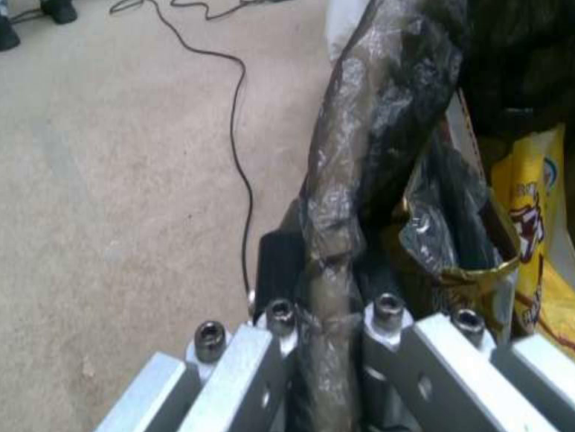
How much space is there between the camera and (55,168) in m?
0.818

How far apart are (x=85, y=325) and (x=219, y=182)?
0.330 meters

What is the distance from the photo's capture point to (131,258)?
25.61 inches

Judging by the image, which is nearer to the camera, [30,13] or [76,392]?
[76,392]

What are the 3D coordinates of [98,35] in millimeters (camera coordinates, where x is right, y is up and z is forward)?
(-691, 495, 1311)

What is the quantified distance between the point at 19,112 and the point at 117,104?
265 millimetres

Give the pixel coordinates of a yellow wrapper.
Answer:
(550, 253)

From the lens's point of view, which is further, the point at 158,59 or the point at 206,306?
the point at 158,59

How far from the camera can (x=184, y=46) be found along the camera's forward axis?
4.056 feet

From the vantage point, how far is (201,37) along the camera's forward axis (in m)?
1.280

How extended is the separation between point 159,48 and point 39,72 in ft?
1.222

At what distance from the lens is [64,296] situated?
23.74 inches

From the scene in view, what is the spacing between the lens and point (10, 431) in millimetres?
463

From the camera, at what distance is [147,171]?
807mm

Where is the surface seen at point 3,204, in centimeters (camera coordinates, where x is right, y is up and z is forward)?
(-59.3, 1.8, 74.6)

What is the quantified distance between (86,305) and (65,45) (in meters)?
0.981

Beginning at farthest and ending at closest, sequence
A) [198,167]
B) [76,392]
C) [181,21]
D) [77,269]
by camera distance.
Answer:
[181,21]
[198,167]
[77,269]
[76,392]

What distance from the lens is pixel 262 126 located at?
0.917 m
